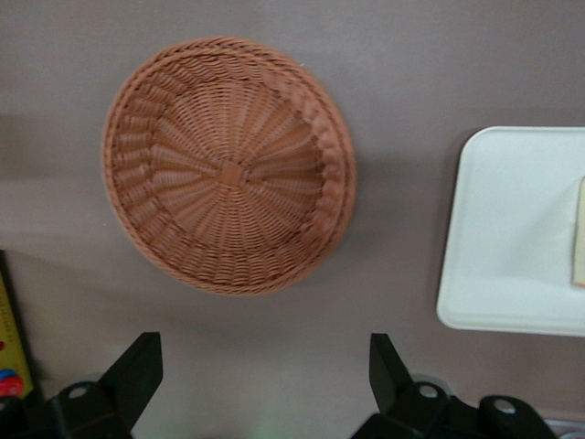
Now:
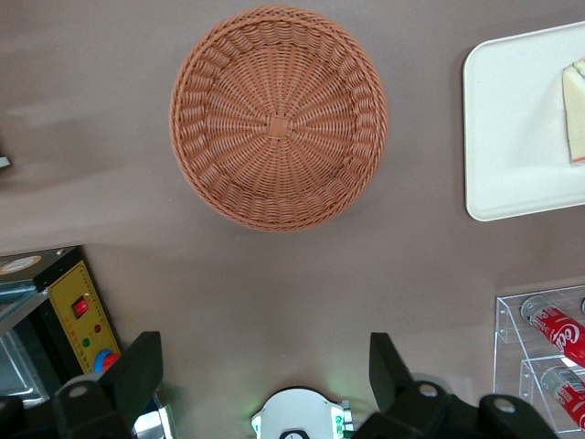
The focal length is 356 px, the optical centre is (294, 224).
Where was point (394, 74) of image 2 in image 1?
[379, 141]
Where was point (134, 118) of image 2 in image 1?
[76, 128]
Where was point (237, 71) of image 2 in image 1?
[194, 102]
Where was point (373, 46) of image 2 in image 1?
[359, 103]
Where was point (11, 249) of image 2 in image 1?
out of view
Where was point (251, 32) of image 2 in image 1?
[212, 62]
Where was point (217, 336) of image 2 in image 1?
hidden
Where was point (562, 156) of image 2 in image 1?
[563, 276]
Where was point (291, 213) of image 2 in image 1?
[228, 273]
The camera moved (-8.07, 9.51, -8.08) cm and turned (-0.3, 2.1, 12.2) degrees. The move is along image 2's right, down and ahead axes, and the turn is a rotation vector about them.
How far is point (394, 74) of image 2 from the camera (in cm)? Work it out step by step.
Same point in image 1: (379, 141)
Lens distortion: small
Corrected for the turn = (379, 141) rotated by (0.3, -2.1, -12.2) degrees = (346, 125)
Disparity in y = 125 - 74 = 51 px
Pixels from centre = 125 - 224 = -99 px
Depth = (focal length * move down - pixels from centre * move ahead) / disparity = (356 * 9.51 - (-99) * (-8.08)) / 51 = (3385.56 - 799.92) / 51 = 2585.64 / 51 = 50.7 cm
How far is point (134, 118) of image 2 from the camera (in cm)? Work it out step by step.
Same point in image 1: (76, 128)
Lens distortion: small
Corrected for the turn = (76, 128) rotated by (0.3, -2.1, -12.2) degrees = (41, 175)
Disparity in x = 41 - 134 = -93 px
Pixels from centre = 41 - 294 = -253 px
Depth = (focal length * move right - pixels from centre * move ahead) / disparity = (356 * (-8.07) - (-253) * (-8.08)) / (-93) = (-2872.92 - 2044.24) / (-93) = -4917.16 / (-93) = 52.9 cm
